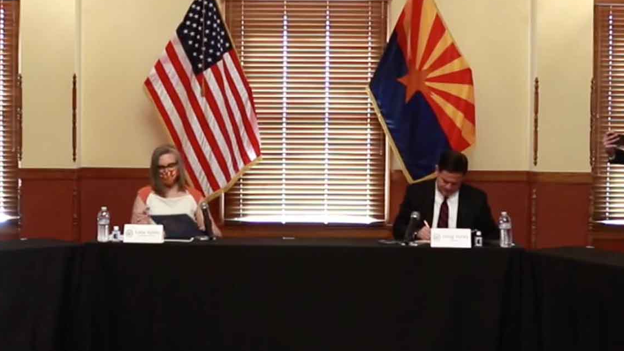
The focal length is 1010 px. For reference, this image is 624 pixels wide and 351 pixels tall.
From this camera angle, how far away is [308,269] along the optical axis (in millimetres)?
5284

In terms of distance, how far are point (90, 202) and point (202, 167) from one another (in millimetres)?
934

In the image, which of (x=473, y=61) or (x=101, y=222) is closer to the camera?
(x=101, y=222)

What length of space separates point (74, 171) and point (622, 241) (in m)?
4.11

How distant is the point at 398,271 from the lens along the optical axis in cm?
528

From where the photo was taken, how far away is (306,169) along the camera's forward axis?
7595 mm

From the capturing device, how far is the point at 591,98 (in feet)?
24.4

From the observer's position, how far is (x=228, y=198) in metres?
7.54

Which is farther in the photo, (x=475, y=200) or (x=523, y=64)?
(x=523, y=64)

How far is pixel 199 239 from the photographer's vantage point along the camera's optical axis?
547 centimetres

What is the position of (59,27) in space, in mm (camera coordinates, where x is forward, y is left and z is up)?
(7183, 1806, 1061)

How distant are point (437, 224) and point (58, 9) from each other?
3230 mm

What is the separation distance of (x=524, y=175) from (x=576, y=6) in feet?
4.18

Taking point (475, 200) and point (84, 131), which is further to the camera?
point (84, 131)

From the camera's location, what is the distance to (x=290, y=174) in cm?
759

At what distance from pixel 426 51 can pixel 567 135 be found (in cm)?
122

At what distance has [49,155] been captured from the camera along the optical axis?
7.23 m

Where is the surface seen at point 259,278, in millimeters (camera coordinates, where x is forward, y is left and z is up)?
(5286, 275, -540)

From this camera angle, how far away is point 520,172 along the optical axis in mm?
7552

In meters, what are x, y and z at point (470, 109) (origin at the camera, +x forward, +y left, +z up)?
(7.21, -1.12, 0.47)

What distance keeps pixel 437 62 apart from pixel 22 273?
134 inches
